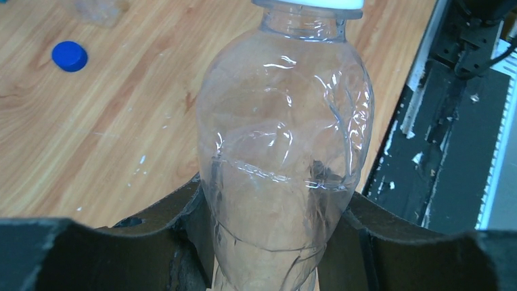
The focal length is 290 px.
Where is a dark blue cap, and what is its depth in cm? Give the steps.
Pixel: (69, 53)
Edge pixels: (58, 44), (81, 68)
Size in pixels = √((81 - 58)² + (68 - 44)²) = 33 px
Actual size ≈ 3.3 cm
Depth = focal length × actual size / size in pixels = 290 × 3.3 / 33 = 29.0 cm
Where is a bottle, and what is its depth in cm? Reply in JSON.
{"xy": [284, 101], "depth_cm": 7.7}
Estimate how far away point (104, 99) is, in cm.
29.8
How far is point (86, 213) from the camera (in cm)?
26.8
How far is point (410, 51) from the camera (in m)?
0.353
